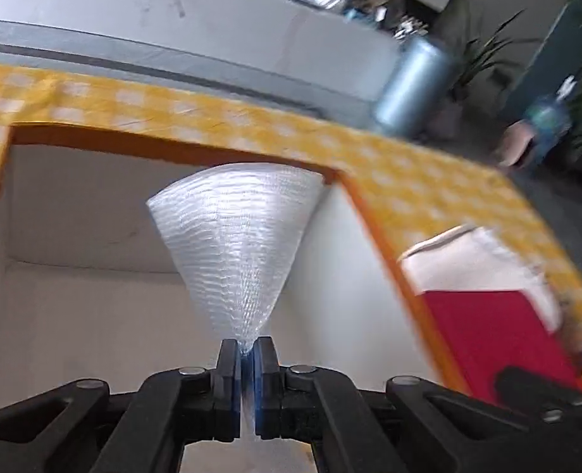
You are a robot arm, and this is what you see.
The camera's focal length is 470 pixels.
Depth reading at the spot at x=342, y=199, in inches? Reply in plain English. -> Around 11.9 inches.
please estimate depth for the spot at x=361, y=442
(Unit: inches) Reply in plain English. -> About 2.8 inches from the camera.
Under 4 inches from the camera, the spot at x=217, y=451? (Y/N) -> N
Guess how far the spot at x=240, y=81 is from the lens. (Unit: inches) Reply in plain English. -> Looks like 62.8 inches.
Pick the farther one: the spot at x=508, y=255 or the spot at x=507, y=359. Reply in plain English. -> The more distant is the spot at x=508, y=255.
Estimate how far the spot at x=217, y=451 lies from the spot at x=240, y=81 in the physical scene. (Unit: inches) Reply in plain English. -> Around 59.3 inches, point to point.
